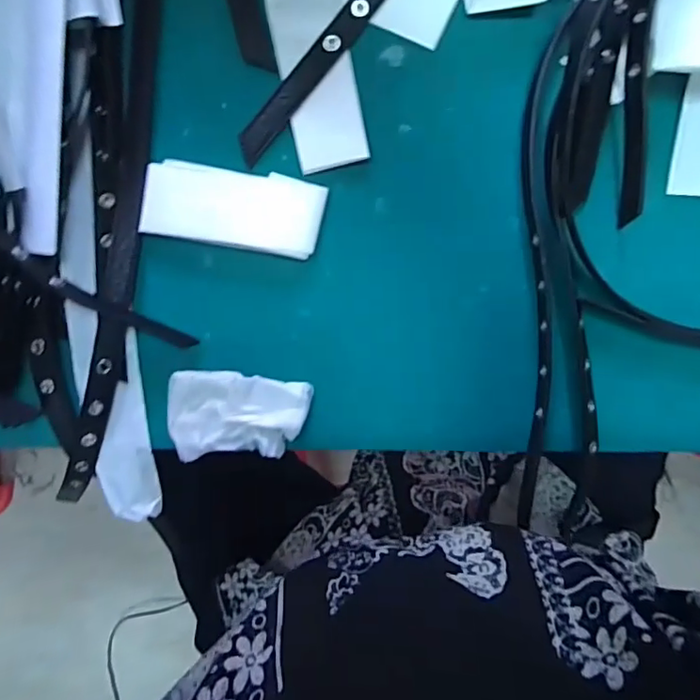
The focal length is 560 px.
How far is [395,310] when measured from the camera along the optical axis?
0.40 meters

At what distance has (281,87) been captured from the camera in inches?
14.31

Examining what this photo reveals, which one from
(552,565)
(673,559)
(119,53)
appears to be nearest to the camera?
(552,565)

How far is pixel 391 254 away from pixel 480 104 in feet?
0.38

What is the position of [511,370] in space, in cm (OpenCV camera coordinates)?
(11.2, 1.3, 40.9)

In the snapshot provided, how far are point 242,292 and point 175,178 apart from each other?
9.0 cm

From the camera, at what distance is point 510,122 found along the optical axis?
37.6cm

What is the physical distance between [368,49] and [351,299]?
0.17 meters

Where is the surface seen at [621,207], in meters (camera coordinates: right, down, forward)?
(0.182, -0.098, 0.391)

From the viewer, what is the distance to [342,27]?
1.180 ft

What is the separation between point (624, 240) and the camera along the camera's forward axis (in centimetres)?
40.4

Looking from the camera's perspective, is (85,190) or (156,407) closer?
(85,190)

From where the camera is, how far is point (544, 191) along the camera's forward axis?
382 mm

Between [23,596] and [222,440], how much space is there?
128.1 centimetres

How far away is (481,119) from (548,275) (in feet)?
0.38

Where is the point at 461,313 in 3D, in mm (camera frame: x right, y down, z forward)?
(78, -27, 405)

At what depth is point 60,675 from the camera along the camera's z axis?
1.40m

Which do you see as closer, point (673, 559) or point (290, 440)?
point (290, 440)

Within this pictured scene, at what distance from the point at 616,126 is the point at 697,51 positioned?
58 millimetres

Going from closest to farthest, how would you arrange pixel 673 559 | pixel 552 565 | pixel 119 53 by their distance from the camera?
pixel 552 565 < pixel 119 53 < pixel 673 559

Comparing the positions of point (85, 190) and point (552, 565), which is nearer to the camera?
point (552, 565)

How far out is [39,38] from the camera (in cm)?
30.9

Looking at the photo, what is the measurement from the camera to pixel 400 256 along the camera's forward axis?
394 mm
